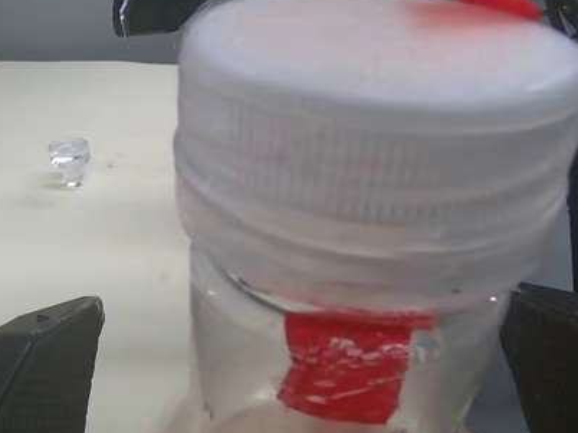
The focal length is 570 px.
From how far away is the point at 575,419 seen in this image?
0.076 meters

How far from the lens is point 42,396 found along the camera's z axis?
0.069 m

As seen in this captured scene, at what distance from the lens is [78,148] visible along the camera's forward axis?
410 mm

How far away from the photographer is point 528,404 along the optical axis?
8.6 centimetres

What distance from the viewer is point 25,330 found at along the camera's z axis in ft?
0.238

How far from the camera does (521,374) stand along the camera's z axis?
0.087 meters

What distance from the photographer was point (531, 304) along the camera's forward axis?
0.277 feet

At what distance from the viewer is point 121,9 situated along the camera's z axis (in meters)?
0.138

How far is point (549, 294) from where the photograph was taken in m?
0.085

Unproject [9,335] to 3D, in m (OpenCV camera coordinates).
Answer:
(-0.037, 0.016, 0.071)
